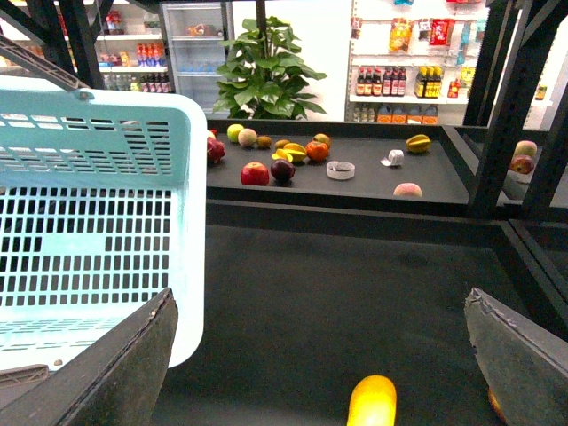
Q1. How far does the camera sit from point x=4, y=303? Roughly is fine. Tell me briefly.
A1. Point x=4, y=303 sits 460 millimetres from the camera.

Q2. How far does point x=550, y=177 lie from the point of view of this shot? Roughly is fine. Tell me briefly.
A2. Measured from the camera, point x=550, y=177 is 804 millimetres away.

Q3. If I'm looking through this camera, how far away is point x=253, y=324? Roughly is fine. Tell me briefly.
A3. Seen from the camera, point x=253, y=324 lies at a depth of 663 millimetres.

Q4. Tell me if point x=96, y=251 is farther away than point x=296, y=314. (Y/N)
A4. N

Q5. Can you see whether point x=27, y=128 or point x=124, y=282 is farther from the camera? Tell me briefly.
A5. Of point x=27, y=128 and point x=124, y=282, the more remote from the camera is point x=124, y=282.

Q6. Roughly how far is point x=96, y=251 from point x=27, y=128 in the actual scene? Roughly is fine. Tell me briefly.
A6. A straight line from point x=96, y=251 to point x=27, y=128 would be 188 millimetres long.

